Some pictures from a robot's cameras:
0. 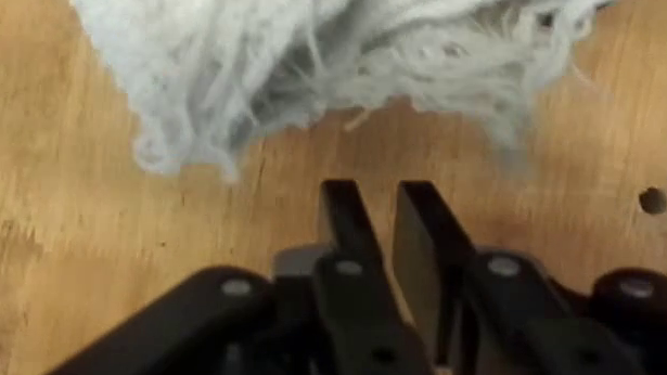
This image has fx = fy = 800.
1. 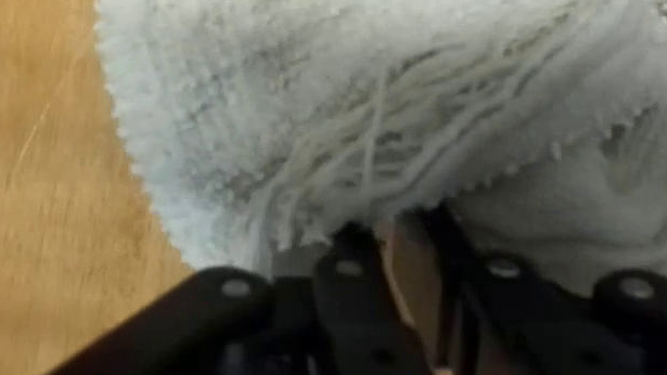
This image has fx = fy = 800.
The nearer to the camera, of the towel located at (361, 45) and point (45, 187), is the towel located at (361, 45).
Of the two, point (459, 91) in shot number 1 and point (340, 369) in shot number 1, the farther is point (459, 91) in shot number 1.
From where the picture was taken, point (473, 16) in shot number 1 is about 14 cm away.
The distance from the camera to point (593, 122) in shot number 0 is 30 cm.
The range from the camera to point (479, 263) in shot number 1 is 13 cm.
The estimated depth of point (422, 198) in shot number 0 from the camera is 16 cm.
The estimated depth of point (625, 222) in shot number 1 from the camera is 15 cm.
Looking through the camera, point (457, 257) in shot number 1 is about 14 cm away.
